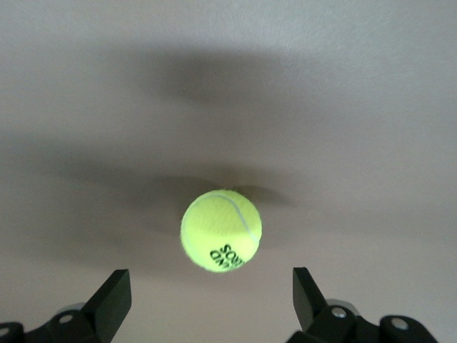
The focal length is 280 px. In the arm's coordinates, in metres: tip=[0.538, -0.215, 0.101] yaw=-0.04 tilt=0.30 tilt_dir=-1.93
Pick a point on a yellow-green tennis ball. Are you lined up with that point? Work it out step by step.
Yellow-green tennis ball: at (221, 225)
Going straight down, the gripper lands at: (220, 230)
Gap right in the picture ≈ 0.001 m
Gap up in the picture ≈ 0.003 m
Picture right, in the arm's axes = (cos(yaw), sin(yaw)) = (cos(-0.04), sin(-0.04)) = (0.999, -0.040)
Picture up, in the arm's axes = (-sin(yaw), cos(yaw)) = (0.040, 0.999)
Move = gap right × picture right + gap up × picture up = 0.001 × (0.999, -0.040) + 0.003 × (0.040, 0.999) = (0.001, 0.003) m
Goal = tip + move = (0.538, -0.215) + (0.001, 0.003) = (0.539, -0.212) m
Distance to move = √(0.001² + 0.003²) = 0.003 m
Lined up (within 0.02 m)? 0.003 < 0.02, so yes
